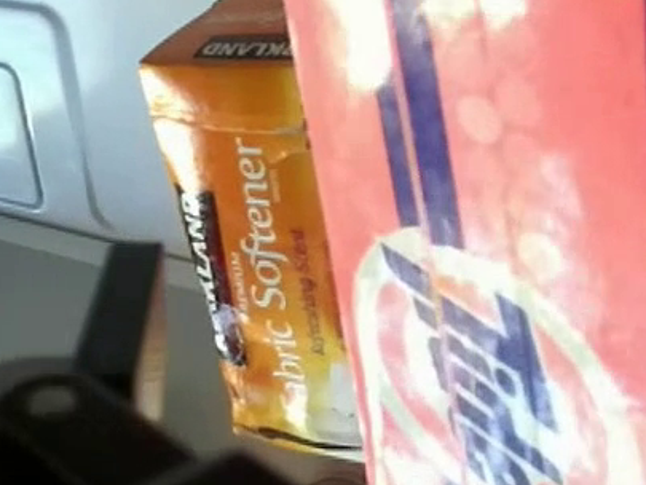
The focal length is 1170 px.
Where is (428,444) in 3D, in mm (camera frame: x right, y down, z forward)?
(27, 53, 314)

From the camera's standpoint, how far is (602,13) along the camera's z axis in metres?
0.21

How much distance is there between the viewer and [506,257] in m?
0.26

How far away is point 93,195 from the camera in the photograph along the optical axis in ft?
2.17

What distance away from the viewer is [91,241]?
0.68 metres

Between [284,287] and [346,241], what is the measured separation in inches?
5.76

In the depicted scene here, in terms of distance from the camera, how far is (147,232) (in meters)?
0.66

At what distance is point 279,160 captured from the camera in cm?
41.5

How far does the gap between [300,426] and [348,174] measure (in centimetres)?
21.4

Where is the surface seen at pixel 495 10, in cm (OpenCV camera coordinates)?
(3.3, -4.4, 22.3)

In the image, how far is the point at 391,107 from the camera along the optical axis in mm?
259

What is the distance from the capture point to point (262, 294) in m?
0.45

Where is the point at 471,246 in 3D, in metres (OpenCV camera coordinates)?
(0.033, 0.001, 0.262)

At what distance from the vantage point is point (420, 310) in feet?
0.94

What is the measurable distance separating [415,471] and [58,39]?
373 millimetres
